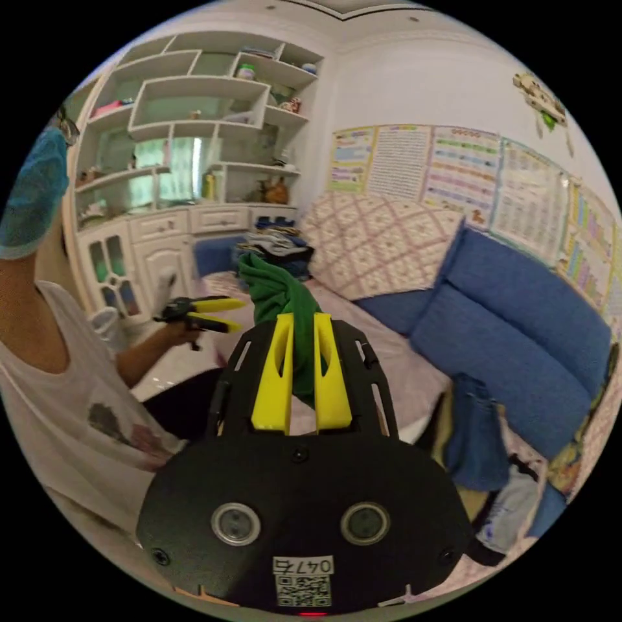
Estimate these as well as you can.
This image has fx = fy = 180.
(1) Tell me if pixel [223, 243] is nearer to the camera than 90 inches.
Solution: Yep
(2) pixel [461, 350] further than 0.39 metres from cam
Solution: Yep
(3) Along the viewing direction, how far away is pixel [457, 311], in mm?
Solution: Roughly 689 millimetres
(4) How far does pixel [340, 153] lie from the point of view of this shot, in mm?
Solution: Roughly 1289 millimetres
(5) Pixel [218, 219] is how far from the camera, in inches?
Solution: Roughly 57.6 inches
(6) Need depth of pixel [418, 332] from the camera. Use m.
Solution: Roughly 0.846 metres
